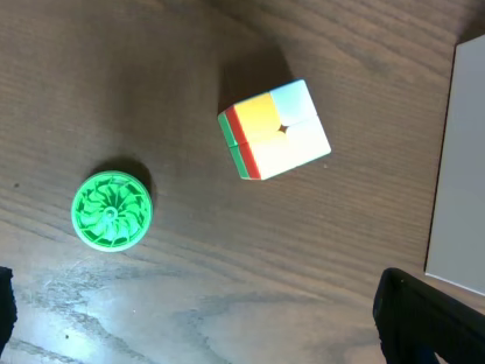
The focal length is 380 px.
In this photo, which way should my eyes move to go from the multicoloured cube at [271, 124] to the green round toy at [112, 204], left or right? left
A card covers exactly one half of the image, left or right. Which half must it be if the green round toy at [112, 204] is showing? right
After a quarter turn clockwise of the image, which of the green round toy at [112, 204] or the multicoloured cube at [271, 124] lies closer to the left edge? the green round toy
